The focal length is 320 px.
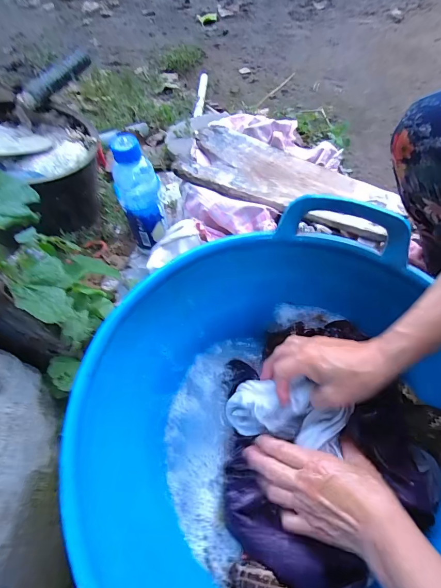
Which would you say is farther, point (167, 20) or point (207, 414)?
point (167, 20)

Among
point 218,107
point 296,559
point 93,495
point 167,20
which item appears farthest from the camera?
point 167,20

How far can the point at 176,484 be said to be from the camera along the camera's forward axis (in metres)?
0.373

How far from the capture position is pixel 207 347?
1.474ft

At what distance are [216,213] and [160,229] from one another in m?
0.102

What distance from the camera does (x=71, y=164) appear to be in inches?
20.63

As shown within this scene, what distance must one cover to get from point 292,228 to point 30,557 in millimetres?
431

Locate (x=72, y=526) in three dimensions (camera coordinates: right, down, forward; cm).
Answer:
(-10.8, 16.9, 23.3)

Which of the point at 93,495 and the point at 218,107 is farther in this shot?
the point at 218,107

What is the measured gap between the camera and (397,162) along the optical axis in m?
0.374

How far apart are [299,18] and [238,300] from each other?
5.061 feet

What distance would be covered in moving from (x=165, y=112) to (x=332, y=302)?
31.00 inches

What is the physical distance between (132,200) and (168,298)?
20.5 centimetres

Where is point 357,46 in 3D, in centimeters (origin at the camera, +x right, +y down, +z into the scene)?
(49.9, -90.4, 116.8)

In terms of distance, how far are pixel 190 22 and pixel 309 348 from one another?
1.583 metres

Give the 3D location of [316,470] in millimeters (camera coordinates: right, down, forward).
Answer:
(91, 167, 303)

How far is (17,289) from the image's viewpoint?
308 millimetres

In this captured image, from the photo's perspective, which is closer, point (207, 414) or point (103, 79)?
point (207, 414)

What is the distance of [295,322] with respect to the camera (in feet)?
1.445

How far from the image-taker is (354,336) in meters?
0.403

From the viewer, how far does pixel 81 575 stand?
0.216m

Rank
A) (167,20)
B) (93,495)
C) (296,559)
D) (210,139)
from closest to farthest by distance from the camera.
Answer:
(93,495), (296,559), (210,139), (167,20)

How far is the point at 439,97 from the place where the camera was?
1.093ft
